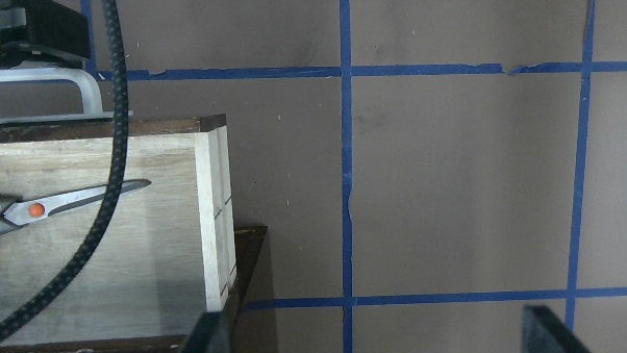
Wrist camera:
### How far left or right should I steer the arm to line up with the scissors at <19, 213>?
left: 24.5 cm

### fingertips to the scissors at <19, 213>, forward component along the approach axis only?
about 18.9 cm

